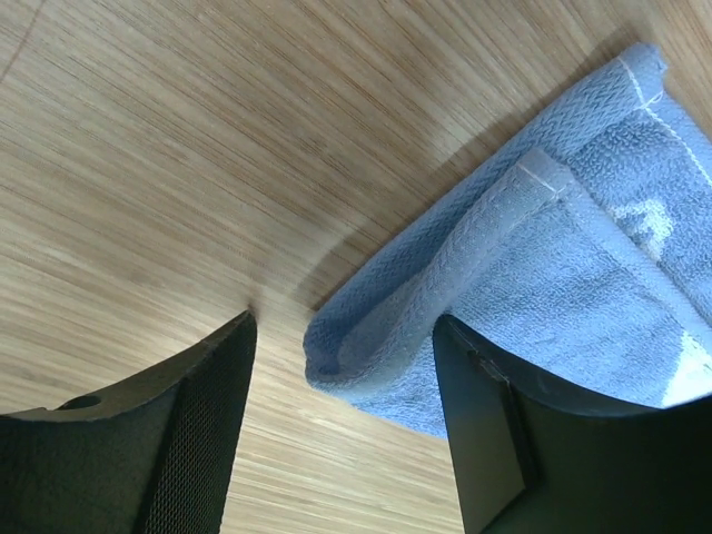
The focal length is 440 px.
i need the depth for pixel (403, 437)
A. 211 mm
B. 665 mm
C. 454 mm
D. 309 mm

A

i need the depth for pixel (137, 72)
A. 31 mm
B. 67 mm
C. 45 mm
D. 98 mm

D

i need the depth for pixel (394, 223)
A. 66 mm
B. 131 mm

B

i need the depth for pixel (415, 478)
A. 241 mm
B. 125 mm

A

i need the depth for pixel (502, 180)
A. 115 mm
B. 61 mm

A

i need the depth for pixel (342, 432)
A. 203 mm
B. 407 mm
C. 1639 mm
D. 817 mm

A

